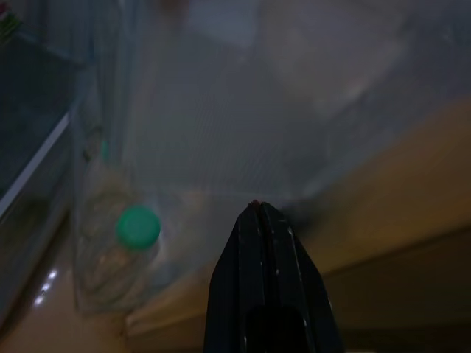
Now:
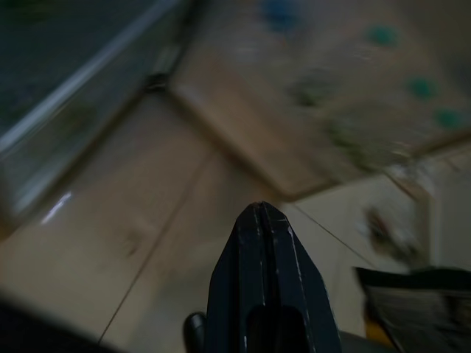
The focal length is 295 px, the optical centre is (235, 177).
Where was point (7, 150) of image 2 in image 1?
out of view
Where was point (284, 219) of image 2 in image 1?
on the gripper
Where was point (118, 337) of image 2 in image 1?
out of view
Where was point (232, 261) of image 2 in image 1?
on the gripper
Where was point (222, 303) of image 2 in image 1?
on the gripper
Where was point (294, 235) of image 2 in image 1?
on the gripper
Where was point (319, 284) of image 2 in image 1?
on the gripper
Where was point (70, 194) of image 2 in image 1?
[55, 272]
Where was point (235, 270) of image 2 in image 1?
on the gripper
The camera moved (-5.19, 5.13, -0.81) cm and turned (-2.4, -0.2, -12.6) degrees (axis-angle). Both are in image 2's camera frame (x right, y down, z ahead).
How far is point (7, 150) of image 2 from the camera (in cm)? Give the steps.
Match in image 1: out of view, so can't triangulate
Estimated depth ≈ 31.9 cm
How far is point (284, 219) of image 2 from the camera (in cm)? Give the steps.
Match in image 1: it moves with the camera, so can't triangulate
Estimated depth ≈ 9.2 cm
